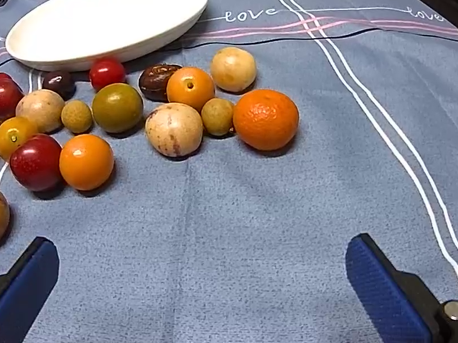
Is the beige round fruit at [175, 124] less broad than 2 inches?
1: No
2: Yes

2

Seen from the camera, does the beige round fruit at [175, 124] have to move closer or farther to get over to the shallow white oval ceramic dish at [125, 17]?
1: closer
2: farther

2

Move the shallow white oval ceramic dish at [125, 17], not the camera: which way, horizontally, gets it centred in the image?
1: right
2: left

1

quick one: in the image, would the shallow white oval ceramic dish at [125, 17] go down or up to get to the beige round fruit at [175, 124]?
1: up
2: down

2

